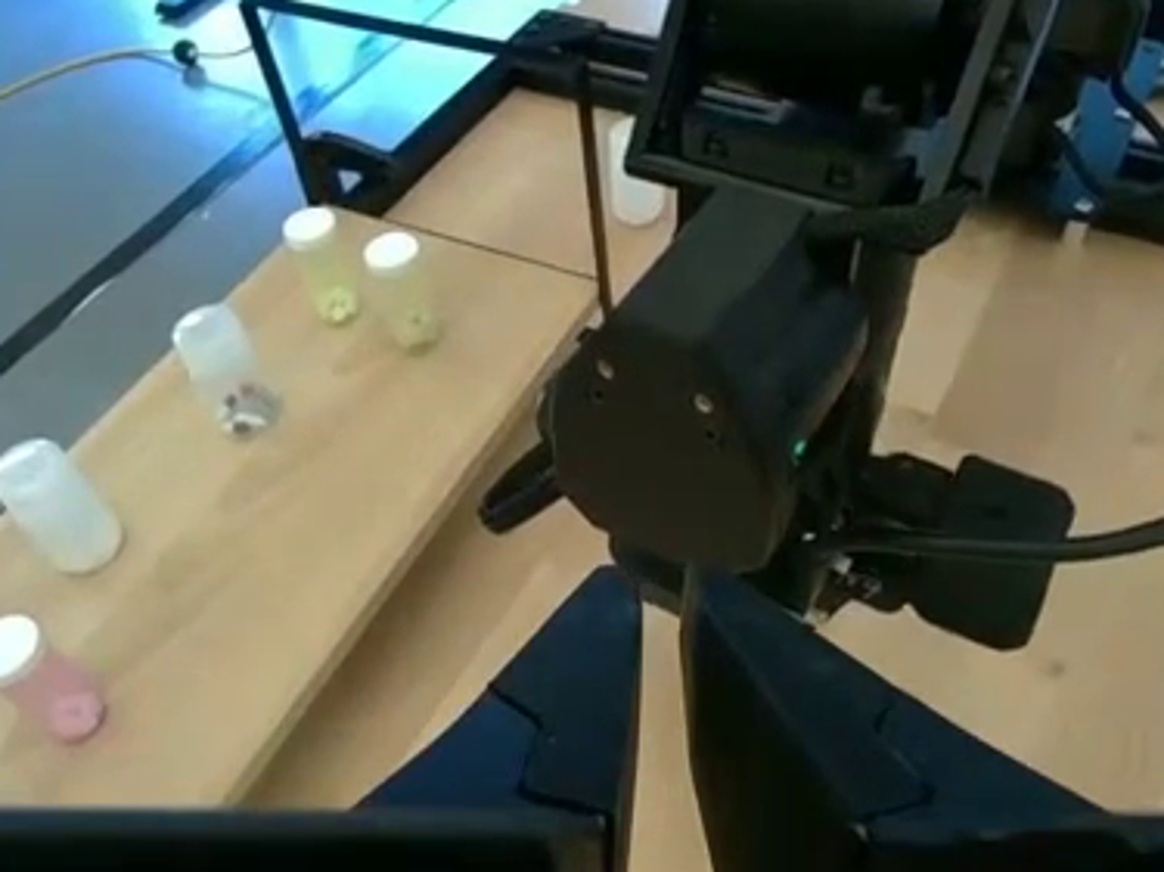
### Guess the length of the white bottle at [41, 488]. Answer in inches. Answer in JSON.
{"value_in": 2.6}

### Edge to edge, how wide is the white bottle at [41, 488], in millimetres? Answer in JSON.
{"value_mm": 35}

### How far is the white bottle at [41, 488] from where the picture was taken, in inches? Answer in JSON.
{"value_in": 16.8}

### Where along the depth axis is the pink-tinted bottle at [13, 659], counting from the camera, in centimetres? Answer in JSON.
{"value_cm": 36.6}

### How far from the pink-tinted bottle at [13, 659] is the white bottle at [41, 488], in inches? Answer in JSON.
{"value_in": 3.5}

